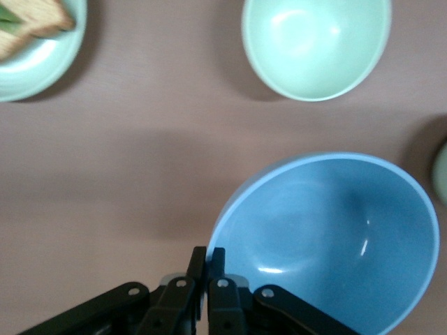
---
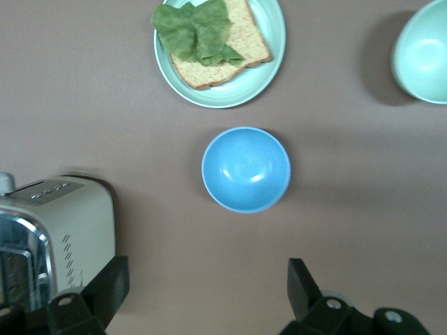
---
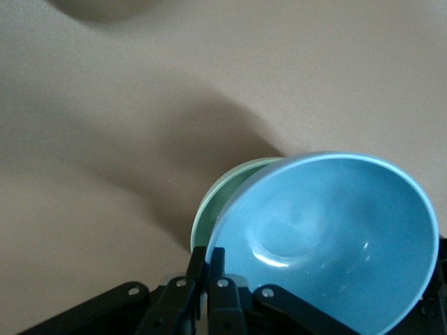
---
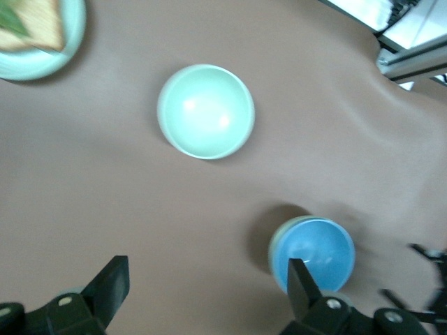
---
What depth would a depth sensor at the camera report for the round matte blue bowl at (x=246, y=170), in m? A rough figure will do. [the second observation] 0.46 m.
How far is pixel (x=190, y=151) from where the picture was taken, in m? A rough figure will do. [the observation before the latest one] It's 0.24 m away.
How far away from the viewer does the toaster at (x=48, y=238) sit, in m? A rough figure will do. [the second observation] Maybe 0.34 m.
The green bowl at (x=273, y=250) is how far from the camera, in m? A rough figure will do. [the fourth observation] That's 0.44 m.
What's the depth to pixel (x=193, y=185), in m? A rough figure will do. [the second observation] Estimated at 0.49 m.
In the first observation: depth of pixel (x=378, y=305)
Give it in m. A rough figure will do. Its depth is about 0.16 m.
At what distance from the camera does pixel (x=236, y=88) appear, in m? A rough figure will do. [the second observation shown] The depth is 0.44 m.
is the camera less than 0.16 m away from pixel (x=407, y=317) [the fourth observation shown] yes
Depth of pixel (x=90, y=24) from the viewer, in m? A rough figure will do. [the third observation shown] 0.20 m or so.
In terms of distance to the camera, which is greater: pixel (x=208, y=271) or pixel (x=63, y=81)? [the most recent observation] pixel (x=208, y=271)
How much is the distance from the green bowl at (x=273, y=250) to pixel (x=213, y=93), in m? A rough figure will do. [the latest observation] Around 0.27 m, point to point.
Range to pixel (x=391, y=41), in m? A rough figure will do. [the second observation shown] I'd say 0.40 m.
